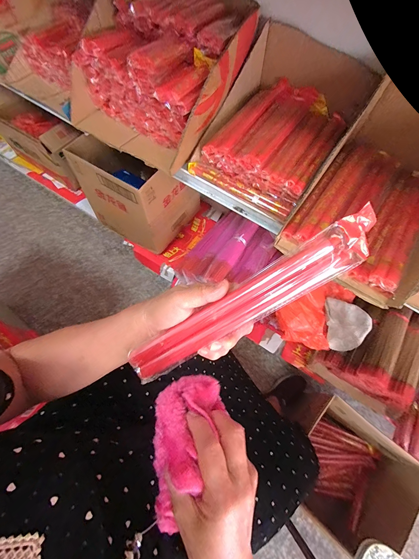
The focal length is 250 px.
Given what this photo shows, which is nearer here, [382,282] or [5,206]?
[382,282]

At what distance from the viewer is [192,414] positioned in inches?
9.59

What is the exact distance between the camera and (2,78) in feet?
2.996

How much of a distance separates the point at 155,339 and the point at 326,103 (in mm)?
692

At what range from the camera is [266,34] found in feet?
1.862

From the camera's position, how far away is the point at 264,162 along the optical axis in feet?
1.757

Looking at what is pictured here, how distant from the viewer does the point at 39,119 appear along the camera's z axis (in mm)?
1760

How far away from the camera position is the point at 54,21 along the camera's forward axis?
0.884 m

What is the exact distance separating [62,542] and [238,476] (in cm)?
13.7

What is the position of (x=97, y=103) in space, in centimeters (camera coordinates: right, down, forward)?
(-31.9, -50.0, 71.7)

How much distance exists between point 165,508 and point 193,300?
196mm

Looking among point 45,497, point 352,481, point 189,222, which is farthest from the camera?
point 189,222

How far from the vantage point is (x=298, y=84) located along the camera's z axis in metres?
0.624

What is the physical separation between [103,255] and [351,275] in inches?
49.57

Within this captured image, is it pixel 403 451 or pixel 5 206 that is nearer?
pixel 403 451

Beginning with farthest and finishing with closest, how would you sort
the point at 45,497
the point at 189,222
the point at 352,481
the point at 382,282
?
the point at 189,222, the point at 352,481, the point at 382,282, the point at 45,497

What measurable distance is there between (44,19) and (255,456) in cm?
149.4

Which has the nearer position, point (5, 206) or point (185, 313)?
point (185, 313)

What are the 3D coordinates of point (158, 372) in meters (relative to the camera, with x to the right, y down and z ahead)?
(-0.057, 0.105, 0.287)

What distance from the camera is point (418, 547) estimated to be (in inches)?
33.81

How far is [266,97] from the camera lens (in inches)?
25.55

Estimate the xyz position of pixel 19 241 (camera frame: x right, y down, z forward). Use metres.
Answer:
(-1.145, -0.229, 1.518)

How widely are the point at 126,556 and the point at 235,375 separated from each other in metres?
0.550
